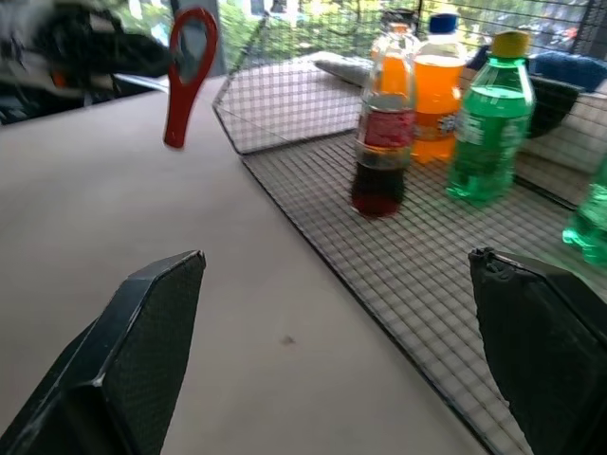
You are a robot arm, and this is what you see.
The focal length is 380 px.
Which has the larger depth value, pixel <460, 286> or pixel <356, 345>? Pixel <460, 286> is more distant.
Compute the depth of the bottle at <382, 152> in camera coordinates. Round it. That's 0.32 meters.
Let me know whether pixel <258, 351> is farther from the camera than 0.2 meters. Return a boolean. True
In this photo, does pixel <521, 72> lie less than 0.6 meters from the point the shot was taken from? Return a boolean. True
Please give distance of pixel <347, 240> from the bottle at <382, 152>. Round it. 0.08 meters
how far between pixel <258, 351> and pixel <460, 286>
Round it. ~0.16 meters
